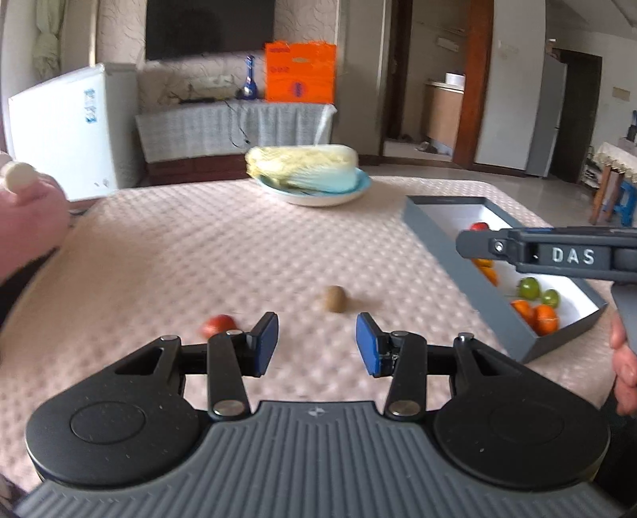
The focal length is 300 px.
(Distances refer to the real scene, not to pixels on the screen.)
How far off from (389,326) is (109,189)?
1.834 meters

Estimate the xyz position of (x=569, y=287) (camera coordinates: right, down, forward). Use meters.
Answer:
(0.345, 0.053, 0.296)

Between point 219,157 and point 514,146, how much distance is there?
2.850 m

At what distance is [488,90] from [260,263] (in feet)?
9.306

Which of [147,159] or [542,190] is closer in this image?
[147,159]

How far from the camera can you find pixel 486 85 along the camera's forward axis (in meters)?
2.084

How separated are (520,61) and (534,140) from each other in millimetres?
931

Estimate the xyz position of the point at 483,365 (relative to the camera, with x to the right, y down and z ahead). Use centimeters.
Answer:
(5.3, 3.7, 7.9)

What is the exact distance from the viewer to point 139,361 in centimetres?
7.6

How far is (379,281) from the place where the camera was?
0.333 m

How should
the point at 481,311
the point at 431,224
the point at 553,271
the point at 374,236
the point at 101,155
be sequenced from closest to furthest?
the point at 553,271, the point at 481,311, the point at 431,224, the point at 374,236, the point at 101,155

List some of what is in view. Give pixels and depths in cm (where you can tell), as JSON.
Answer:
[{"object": "counter", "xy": [199, 255], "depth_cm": 35.7}, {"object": "plate", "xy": [319, 195]}, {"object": "grey box", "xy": [446, 239], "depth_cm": 34.4}, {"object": "red fruit", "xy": [217, 325]}]

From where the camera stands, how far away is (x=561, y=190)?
2603 millimetres

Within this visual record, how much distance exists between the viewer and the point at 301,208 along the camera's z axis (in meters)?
0.481

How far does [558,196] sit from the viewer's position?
94.20 inches

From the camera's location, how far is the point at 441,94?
290.9 centimetres

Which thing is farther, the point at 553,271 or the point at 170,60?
the point at 170,60

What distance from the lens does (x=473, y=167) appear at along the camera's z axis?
2.555 metres
